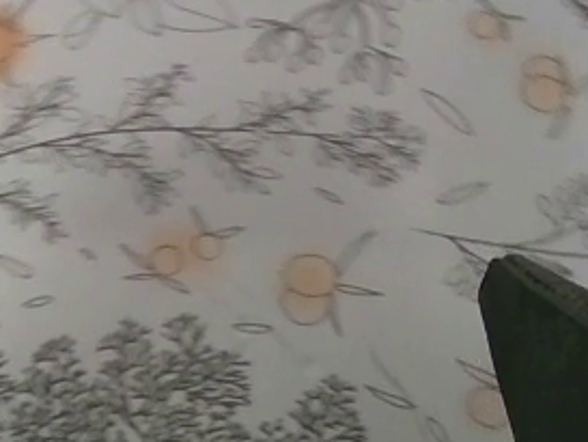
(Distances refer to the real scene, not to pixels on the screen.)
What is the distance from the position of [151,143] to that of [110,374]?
0.050 meters

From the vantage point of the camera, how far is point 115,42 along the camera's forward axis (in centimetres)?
19.1

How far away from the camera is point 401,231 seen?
0.182 m

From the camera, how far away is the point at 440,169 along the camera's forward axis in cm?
18.6

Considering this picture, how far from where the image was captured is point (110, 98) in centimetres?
18.8

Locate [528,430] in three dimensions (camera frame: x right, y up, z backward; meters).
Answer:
(0.035, -0.031, -0.134)

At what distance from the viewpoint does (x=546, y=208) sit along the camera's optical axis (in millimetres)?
184

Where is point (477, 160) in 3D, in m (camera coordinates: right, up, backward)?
(0.039, 0.013, -0.186)

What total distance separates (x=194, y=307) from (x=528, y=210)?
0.241 ft

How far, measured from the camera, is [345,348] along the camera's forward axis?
0.176 meters

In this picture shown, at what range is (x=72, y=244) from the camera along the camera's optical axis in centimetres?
18.0

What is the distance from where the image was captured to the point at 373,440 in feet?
0.565

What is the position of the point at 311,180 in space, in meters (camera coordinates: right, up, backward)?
(0.003, 0.009, -0.185)

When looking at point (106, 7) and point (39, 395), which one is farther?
point (106, 7)

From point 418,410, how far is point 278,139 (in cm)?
6.4

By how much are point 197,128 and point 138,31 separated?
0.028 metres

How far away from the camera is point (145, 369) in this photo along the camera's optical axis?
0.174m

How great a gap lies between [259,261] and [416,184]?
0.038 m

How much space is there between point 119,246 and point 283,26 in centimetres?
6.2

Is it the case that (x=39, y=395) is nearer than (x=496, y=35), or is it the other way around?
(x=39, y=395)
